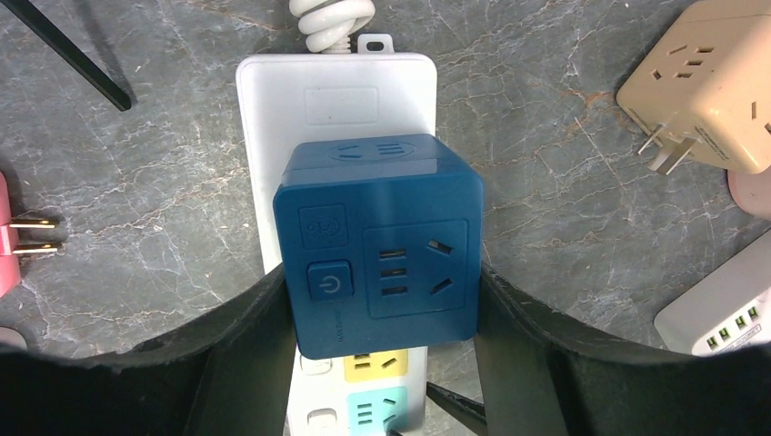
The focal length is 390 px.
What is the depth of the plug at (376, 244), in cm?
11.3
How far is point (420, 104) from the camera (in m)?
0.157
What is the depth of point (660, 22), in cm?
19.9
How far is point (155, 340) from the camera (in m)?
0.080
